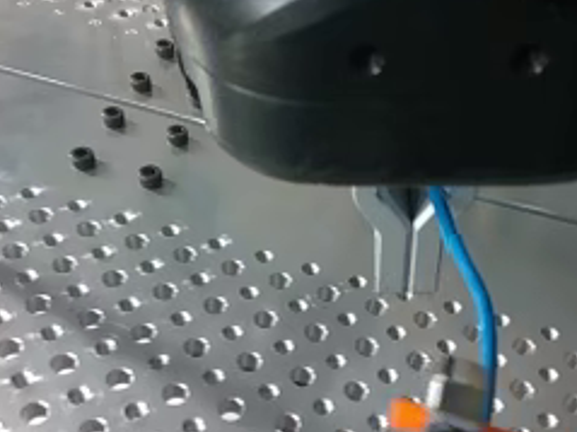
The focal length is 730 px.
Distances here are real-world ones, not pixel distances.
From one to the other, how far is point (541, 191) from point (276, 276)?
140 mm

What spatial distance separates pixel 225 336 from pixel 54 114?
0.145 metres

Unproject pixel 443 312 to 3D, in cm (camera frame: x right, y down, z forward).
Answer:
(6.2, 3.9, 29.0)

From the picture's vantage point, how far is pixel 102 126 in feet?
1.144

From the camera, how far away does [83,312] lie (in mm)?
278

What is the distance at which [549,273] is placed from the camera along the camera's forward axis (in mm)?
309

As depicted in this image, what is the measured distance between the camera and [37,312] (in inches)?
10.87

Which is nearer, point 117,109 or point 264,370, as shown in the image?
point 264,370

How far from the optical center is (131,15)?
413 millimetres

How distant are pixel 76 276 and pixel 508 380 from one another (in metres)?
0.169

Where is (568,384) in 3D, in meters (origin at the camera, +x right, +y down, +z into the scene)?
(0.106, 0.064, 0.271)

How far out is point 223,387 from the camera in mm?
260

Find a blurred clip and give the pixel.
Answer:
(455,401)

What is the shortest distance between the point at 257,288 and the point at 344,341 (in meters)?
0.041

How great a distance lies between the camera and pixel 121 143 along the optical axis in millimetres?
342

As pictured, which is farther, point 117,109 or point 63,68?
point 63,68

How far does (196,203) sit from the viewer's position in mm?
320

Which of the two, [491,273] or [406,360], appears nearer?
[406,360]
